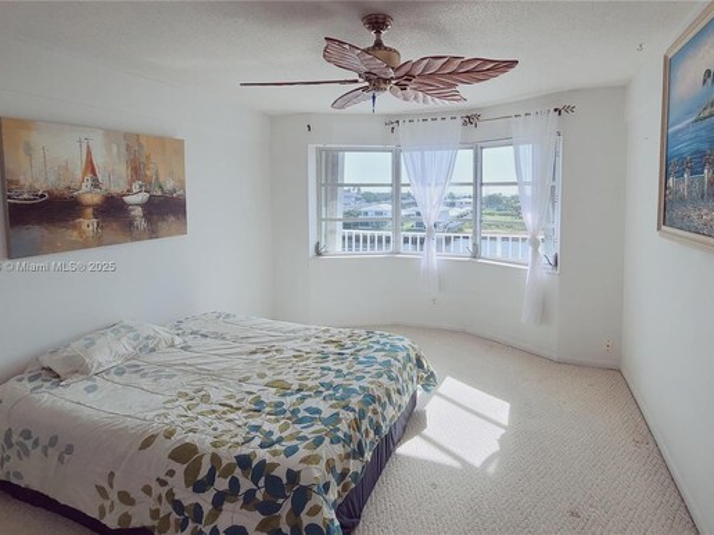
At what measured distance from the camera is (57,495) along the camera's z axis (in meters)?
2.31

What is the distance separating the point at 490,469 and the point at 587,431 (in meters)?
0.81

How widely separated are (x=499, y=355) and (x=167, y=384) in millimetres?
2947

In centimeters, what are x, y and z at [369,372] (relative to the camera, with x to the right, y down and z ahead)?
(8, 60, 279)

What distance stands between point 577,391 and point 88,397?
3.22 meters

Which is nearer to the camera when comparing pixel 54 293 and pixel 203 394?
pixel 203 394

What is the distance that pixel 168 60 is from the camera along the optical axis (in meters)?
3.23

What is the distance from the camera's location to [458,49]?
2.93m

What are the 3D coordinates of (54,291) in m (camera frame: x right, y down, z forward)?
(-1.86, 0.15, 3.11)

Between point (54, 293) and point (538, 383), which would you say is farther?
point (538, 383)

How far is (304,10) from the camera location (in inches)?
94.1

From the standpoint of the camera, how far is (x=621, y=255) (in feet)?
12.9

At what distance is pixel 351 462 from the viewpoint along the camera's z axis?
2.14 meters

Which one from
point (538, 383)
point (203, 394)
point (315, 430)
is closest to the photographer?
point (315, 430)

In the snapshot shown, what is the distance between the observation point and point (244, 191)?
16.3 ft

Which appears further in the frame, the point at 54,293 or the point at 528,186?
the point at 528,186

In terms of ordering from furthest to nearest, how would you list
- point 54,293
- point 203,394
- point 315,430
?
point 54,293, point 203,394, point 315,430

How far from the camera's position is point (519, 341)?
4.65 m

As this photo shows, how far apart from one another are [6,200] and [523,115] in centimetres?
389

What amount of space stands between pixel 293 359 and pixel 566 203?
2678 millimetres

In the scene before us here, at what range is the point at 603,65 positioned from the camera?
3273 millimetres

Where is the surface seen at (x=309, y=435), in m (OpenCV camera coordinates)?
(-0.20, 0.72, 2.11)

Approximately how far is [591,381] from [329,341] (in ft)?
6.97
